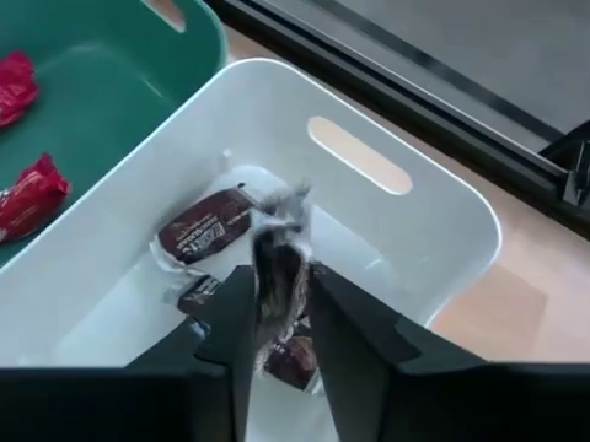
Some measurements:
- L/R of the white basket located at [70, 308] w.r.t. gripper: Left
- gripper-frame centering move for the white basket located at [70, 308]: 3.8 in left, then 2.0 in down
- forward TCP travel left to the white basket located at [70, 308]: 2.6 in
